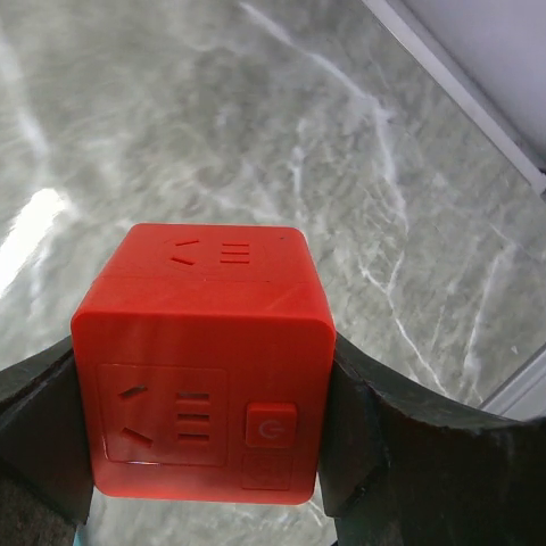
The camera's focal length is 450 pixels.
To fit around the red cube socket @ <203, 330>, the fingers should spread 58 mm.
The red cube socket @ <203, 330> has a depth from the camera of 96 mm.
